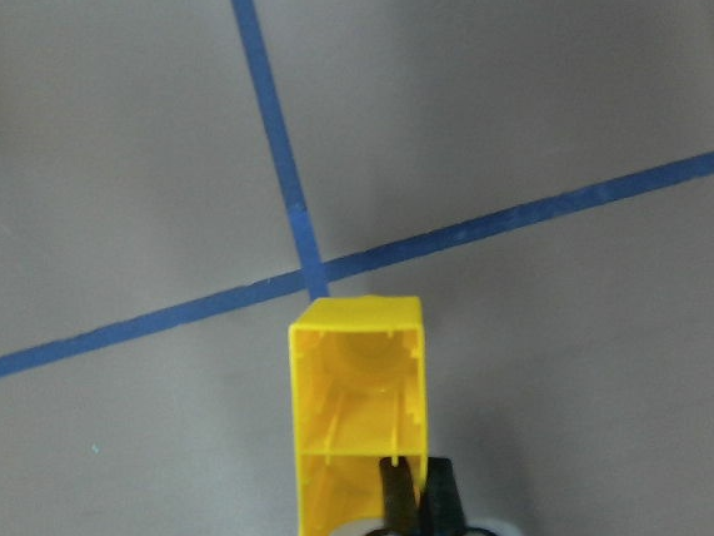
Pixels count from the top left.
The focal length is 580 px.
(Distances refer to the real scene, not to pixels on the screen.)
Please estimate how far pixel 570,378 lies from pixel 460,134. 120 mm
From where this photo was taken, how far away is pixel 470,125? 251 mm
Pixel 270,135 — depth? 257 mm
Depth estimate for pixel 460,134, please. 252 mm
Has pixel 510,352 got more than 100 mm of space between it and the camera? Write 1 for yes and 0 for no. 1
